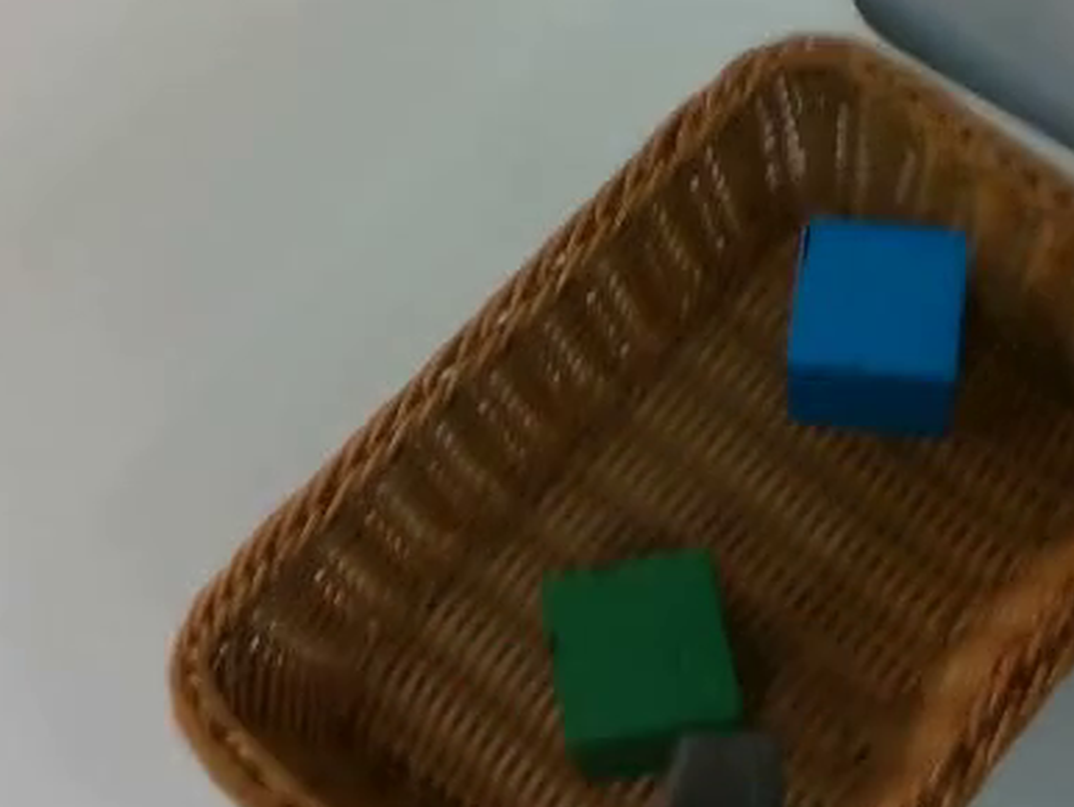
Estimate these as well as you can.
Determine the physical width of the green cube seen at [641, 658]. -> 5 centimeters.
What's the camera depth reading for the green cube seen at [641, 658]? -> 46 centimeters.
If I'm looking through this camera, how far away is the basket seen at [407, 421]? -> 49 centimeters.
